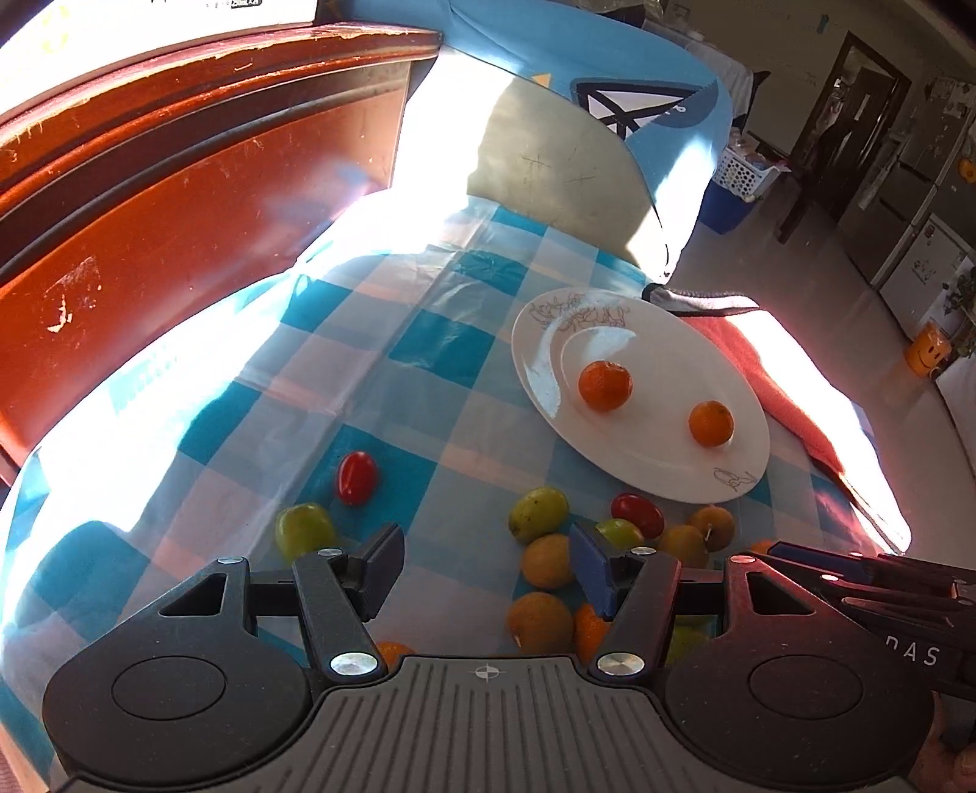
Based on this photo, what's the distance between the green fruit near 540,510 and the orange near 604,383, in millimetres?

roughly 101 mm

What's the distance from my viewpoint to the blue checked cloth near 377,348, in millimetres?

roughly 277 mm

Could a parallel gripper set to 10 mm close around the green fruit near 540,510?

no

What's the real length of the green fruit near 540,510, longest dimension, in millimetres?

roughly 31 mm

Ranking the green fruit near 540,510 and the orange near 604,383 by distance from the camera, which comes out farther?

the orange

The orange near 604,383 less wide than 14 mm?

no

How far into the scene is the cherry tomato near 357,474, counting from the camera, in millimetres?

roughly 205 mm

